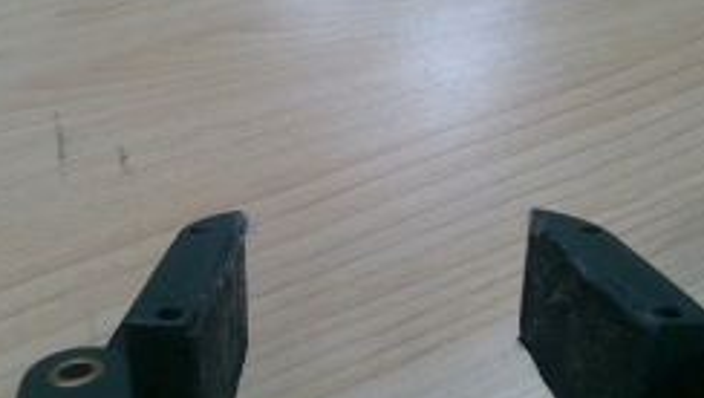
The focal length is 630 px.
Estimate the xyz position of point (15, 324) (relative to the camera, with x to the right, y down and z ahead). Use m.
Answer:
(-0.097, 0.036, 0.175)

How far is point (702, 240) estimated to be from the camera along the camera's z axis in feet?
0.640

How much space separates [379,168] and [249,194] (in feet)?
0.149

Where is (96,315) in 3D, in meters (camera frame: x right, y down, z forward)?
(-0.074, 0.034, 0.177)

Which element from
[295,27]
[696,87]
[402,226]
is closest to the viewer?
[402,226]

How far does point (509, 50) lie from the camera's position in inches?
10.55

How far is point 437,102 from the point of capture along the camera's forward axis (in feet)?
0.799

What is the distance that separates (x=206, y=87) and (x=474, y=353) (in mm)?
152

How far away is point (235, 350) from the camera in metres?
0.092

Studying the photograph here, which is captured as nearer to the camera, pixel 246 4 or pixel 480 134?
pixel 480 134

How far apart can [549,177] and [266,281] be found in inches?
3.99

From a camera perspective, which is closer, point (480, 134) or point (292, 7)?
point (480, 134)

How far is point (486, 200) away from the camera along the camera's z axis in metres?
0.207

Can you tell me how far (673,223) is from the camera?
0.200m

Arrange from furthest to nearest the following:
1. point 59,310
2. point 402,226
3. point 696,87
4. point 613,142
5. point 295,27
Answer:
point 295,27
point 696,87
point 613,142
point 402,226
point 59,310

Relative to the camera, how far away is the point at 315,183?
213mm

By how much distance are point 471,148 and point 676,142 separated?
0.072m

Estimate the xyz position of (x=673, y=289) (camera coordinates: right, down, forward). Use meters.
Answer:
(0.039, 0.011, 0.077)

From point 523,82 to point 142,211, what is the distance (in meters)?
0.153

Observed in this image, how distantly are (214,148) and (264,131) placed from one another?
19mm

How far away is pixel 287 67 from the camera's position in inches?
10.28

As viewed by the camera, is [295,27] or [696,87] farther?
[295,27]

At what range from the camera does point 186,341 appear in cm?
7.0
